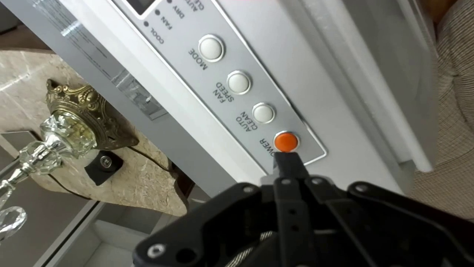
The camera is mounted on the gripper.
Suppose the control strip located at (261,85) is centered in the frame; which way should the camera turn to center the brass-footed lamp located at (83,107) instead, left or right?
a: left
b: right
a

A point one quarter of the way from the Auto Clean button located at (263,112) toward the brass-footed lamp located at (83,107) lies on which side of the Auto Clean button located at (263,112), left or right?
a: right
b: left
b

